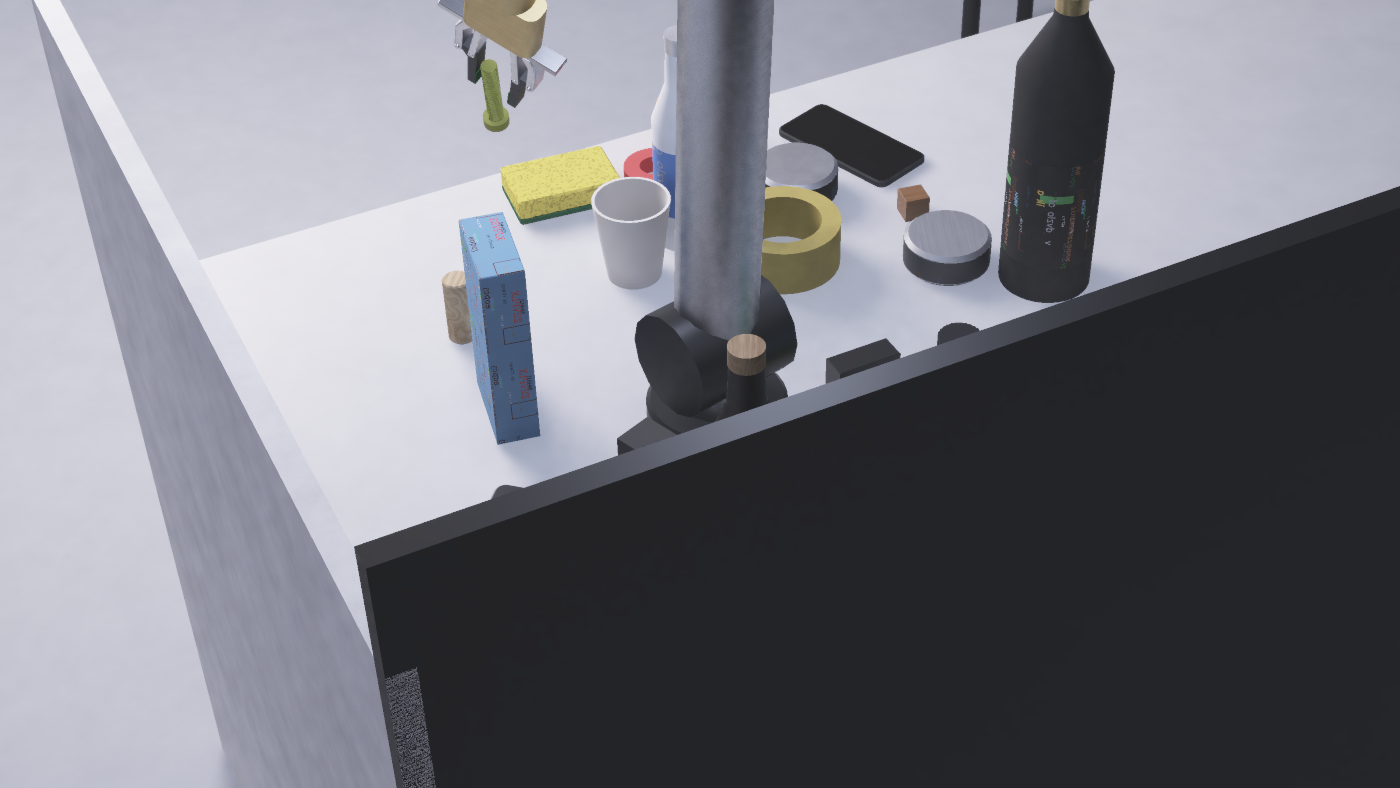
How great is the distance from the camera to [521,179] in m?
2.15

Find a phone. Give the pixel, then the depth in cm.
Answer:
(853,145), 222.3 cm

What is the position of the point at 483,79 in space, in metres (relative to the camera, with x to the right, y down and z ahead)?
(-0.199, -0.290, 1.953)

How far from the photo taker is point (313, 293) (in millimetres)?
2061

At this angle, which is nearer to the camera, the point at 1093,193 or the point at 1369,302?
the point at 1369,302

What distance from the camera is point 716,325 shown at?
1.78 meters

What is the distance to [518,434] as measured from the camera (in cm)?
188.5

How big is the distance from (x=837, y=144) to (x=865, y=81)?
0.14 metres

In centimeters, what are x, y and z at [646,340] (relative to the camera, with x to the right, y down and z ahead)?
(-4.6, -4.6, 182.8)

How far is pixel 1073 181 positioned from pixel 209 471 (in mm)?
810

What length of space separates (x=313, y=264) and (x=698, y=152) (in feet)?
1.91

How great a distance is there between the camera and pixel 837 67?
3.67 metres

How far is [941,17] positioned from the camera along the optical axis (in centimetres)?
379.5

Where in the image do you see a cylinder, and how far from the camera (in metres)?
[456, 307], 1.966 metres

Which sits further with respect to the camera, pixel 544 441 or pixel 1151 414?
pixel 544 441

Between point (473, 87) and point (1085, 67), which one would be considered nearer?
point (1085, 67)

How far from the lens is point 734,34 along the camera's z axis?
1.58m

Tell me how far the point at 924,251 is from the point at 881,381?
0.75m

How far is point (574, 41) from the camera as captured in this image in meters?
3.76
